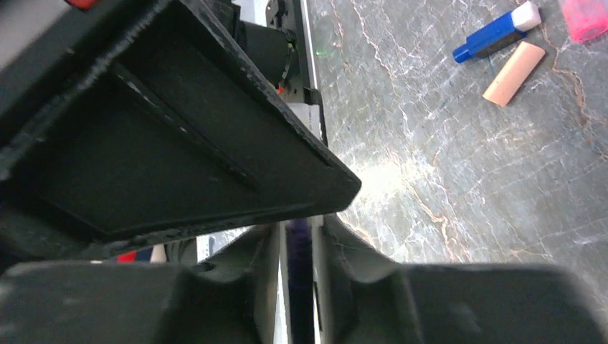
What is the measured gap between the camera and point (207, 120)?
82 millimetres

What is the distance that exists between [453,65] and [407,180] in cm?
8.0

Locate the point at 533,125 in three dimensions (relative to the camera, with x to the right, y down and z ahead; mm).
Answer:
(115, -24, 154)

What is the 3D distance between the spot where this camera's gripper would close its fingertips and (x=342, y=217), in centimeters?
14.2

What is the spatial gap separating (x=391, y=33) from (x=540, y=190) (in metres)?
0.151

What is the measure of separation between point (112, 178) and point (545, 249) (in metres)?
0.183

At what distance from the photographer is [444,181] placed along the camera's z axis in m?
0.196

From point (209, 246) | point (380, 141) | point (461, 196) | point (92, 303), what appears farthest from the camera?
point (209, 246)

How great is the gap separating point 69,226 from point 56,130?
2.2cm

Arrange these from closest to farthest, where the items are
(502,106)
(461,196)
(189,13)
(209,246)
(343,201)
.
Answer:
(189,13) → (343,201) → (502,106) → (461,196) → (209,246)

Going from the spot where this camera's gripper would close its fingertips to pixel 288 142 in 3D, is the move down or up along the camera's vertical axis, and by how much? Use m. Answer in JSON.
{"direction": "up", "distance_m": 0.026}

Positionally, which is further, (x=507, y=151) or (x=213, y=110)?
(x=507, y=151)

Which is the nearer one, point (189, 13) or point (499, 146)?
point (189, 13)

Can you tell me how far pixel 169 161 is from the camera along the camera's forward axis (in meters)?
0.081

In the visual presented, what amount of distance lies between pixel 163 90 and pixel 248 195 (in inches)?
1.46

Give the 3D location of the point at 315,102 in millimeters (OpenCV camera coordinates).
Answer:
(14, -73, 322)

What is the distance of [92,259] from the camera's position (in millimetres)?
72

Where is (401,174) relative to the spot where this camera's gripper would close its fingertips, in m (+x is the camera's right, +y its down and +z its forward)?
(0.074, -0.016, 0.076)

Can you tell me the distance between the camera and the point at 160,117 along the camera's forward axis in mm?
76

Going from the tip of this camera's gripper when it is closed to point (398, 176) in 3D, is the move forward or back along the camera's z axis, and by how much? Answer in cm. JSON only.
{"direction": "forward", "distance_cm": 7.9}

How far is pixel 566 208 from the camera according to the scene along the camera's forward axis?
0.142 m

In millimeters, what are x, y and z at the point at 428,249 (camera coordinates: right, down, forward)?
(84, 51, 205)

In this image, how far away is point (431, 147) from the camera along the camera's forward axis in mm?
205

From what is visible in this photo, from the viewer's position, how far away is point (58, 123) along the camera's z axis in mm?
62

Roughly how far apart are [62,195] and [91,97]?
0.079 ft

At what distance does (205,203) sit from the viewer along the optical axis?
0.088 meters

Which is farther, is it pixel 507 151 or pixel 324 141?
pixel 324 141
